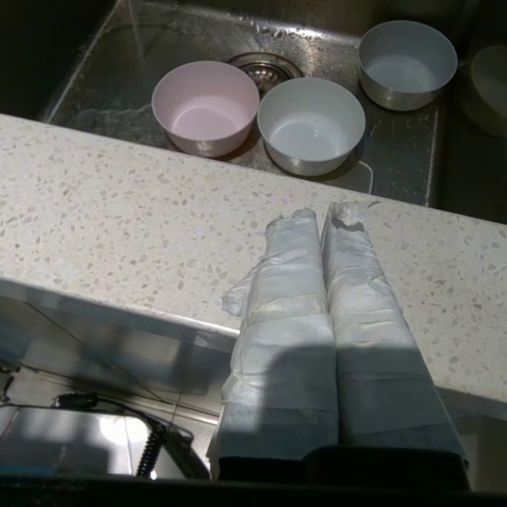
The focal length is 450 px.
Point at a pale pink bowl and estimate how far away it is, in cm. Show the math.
Pixel: (204, 94)
Opposite edges: (152, 95), (253, 120)
Size in pixels = sqrt((253 - 152)**2 + (120 - 95)**2) = 104 px
Actual size ~ 12.3 cm
Depth = focal length * actual size / size in pixels = 450 * 12.3 / 104 = 53.2 cm
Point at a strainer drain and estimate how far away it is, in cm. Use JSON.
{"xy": [270, 69], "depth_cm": 60.5}
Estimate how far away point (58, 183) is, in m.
0.262
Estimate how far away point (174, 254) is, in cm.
24.5
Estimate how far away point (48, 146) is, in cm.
27.3
